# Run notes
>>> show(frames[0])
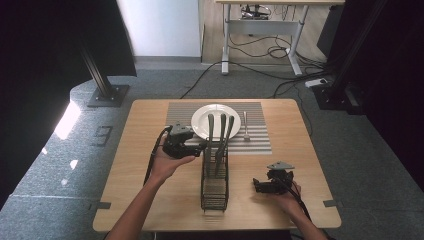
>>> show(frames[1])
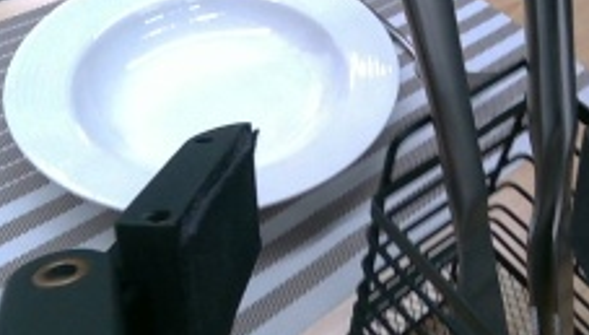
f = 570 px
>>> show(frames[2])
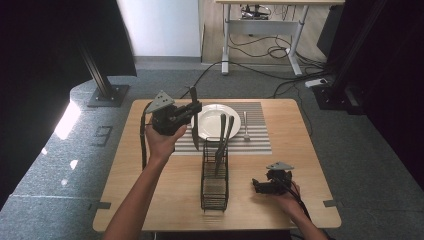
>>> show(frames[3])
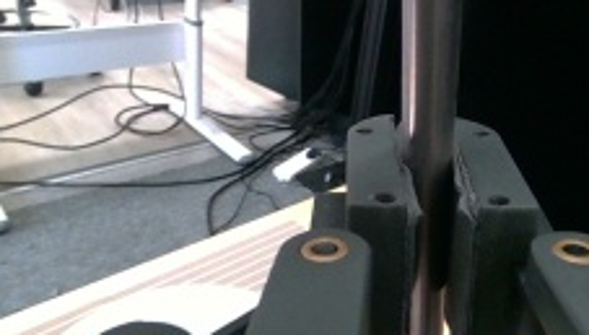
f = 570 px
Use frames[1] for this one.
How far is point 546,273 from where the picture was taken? Approx. 6.5 inches
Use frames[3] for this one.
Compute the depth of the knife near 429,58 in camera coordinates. Approx. 3.2 inches
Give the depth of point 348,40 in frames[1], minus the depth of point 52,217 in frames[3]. -54.3 inches
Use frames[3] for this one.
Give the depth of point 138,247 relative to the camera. Approx. 63.7 inches
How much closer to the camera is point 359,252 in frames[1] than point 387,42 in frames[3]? 51.2 inches
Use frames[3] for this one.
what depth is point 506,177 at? Approx. 3.2 inches
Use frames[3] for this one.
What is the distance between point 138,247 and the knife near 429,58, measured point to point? Approx. 63.5 inches
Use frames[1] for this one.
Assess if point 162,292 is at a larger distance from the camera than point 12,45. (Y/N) N
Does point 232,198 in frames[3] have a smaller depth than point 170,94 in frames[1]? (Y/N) N
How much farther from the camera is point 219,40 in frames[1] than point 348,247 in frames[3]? 12.0 inches
